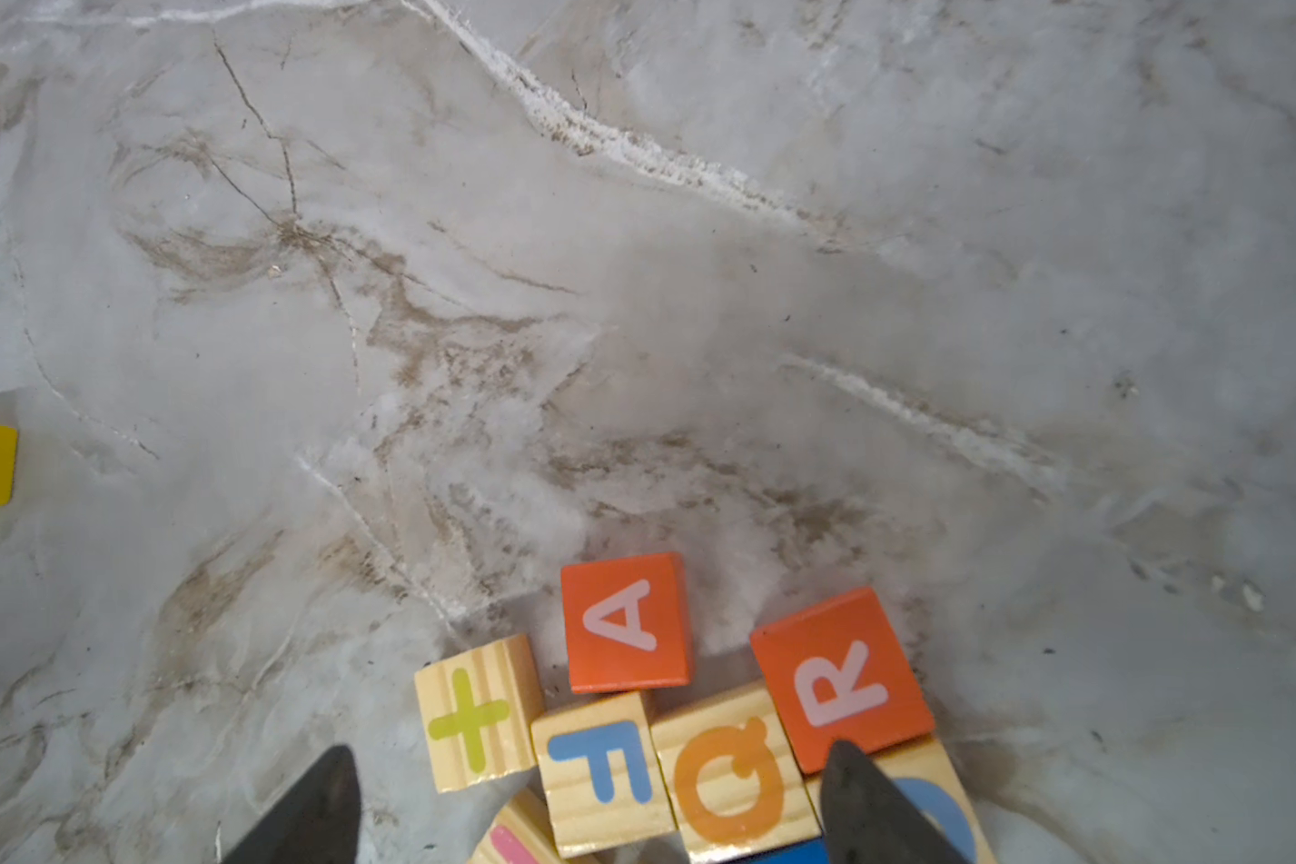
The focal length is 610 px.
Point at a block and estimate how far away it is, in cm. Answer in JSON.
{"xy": [831, 656], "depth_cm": 13.6}
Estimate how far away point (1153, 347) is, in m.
0.14
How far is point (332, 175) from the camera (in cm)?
22.2
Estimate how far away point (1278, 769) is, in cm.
12.2
